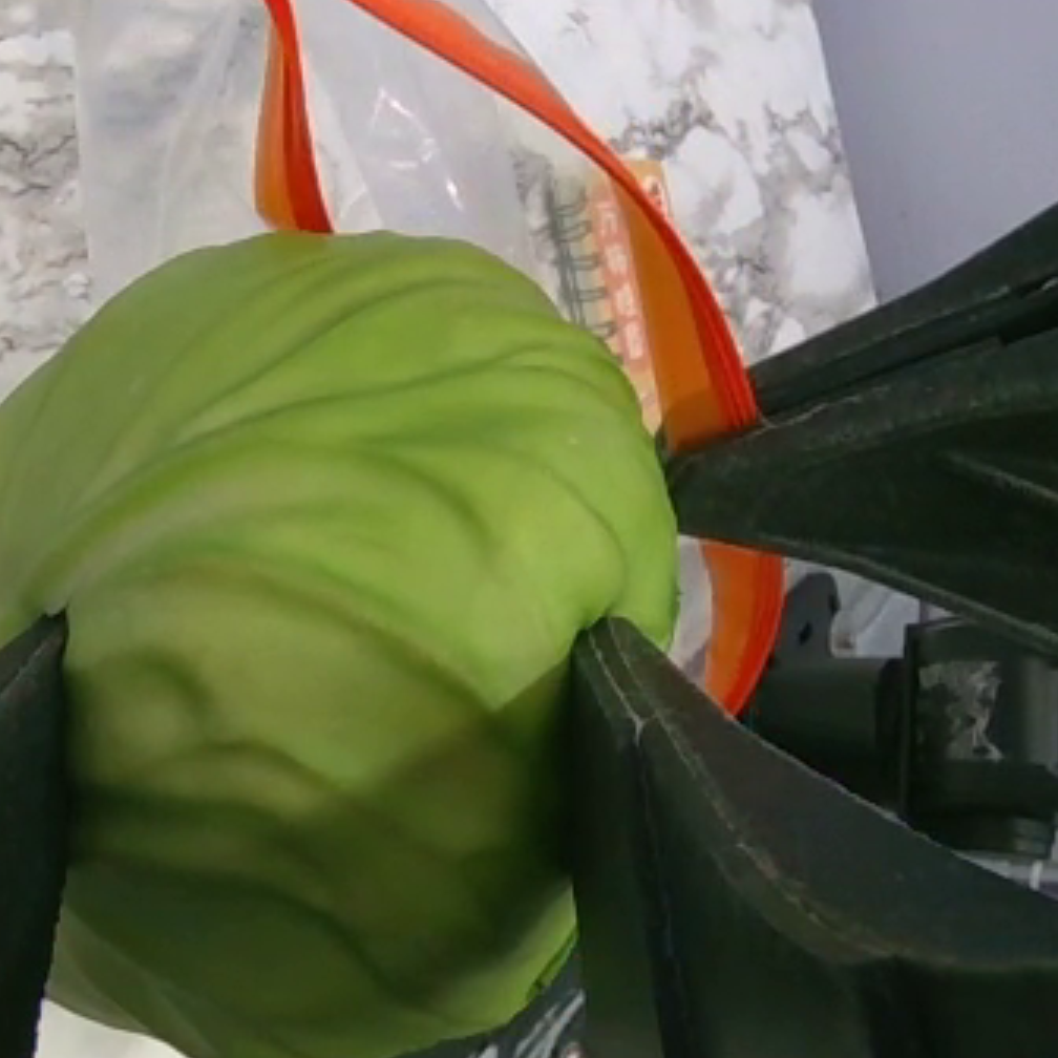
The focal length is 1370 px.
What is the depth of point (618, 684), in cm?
12.0
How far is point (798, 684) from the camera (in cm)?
55.0
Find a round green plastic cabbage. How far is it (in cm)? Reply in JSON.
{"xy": [316, 480], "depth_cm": 13.1}
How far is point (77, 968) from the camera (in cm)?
14.2
